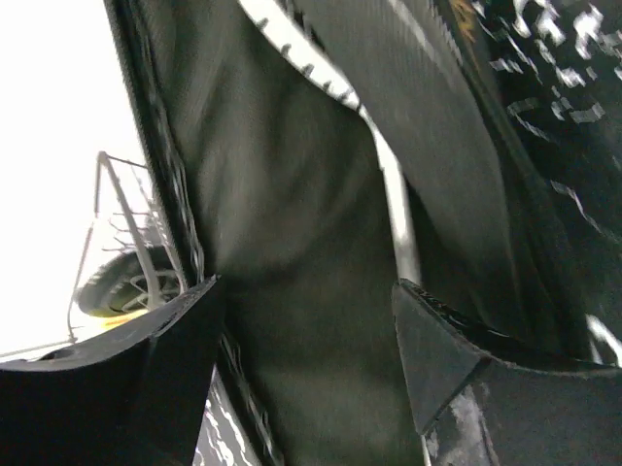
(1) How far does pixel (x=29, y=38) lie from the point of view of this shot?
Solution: Roughly 16.5 in from the viewpoint.
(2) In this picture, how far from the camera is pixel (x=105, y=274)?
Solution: It's roughly 18.6 in from the lens.
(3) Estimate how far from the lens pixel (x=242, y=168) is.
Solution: Looks like 4.6 in.
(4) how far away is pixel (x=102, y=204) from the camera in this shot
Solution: Roughly 24.2 in from the viewpoint.
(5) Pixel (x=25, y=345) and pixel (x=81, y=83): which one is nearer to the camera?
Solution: Pixel (x=81, y=83) sits closer.
